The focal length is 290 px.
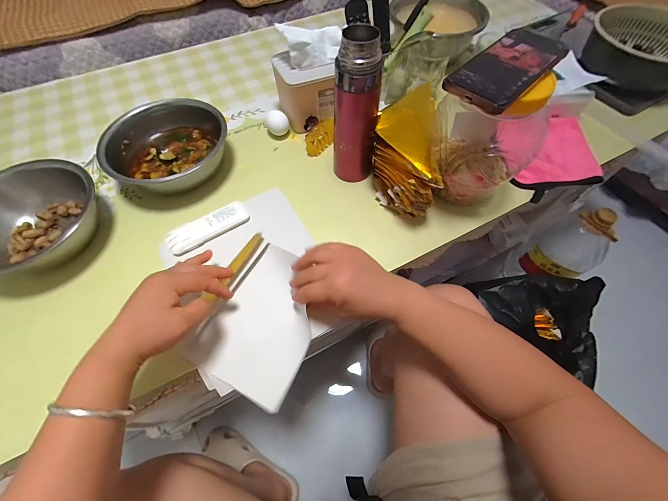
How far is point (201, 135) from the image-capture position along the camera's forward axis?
54.8 centimetres

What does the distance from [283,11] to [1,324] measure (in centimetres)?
130.7

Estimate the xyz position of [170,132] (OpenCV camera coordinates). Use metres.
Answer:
(-0.314, -0.227, 0.551)

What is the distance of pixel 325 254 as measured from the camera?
346mm

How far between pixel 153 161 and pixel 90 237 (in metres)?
0.164

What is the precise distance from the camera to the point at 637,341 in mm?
1128

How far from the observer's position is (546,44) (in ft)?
1.159

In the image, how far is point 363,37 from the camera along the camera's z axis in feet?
1.135

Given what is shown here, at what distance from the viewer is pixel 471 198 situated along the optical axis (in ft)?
1.501

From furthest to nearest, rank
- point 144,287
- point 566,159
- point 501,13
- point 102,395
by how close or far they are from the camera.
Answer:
point 501,13, point 566,159, point 144,287, point 102,395

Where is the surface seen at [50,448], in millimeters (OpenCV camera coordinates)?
(-220, 153, 223)

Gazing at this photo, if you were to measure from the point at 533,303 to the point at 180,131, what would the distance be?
89.4cm

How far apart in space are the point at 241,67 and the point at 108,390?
28.02 inches

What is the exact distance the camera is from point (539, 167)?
496 mm

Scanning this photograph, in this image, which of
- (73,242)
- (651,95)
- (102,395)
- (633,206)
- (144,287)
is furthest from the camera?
(633,206)

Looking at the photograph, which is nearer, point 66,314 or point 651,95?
point 66,314

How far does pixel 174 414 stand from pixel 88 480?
57.8cm

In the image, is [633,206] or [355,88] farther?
[633,206]

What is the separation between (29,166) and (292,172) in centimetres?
38.9

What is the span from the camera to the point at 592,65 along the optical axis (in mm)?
618

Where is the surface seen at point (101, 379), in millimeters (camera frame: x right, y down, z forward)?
(-197, 109, 243)

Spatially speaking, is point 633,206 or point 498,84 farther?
point 633,206

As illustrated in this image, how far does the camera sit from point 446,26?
0.661m
